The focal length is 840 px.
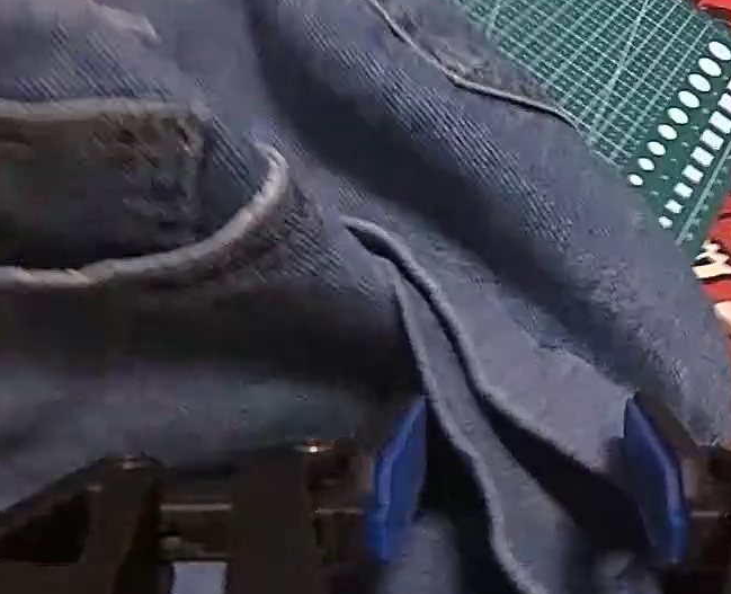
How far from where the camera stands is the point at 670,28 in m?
0.383

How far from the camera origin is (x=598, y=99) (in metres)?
0.338

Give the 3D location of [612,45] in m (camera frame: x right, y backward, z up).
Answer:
(0.112, -0.362, 0.116)

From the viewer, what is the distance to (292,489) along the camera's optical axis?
0.297ft

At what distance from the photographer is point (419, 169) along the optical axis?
184 millimetres

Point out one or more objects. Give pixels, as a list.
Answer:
- denim garment (216, 165)

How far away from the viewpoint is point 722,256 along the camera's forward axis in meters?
0.306

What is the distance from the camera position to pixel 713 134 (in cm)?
34.6

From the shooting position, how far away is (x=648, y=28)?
1.241 feet

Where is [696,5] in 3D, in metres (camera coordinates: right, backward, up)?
(0.178, -0.412, 0.159)

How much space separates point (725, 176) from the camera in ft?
1.090
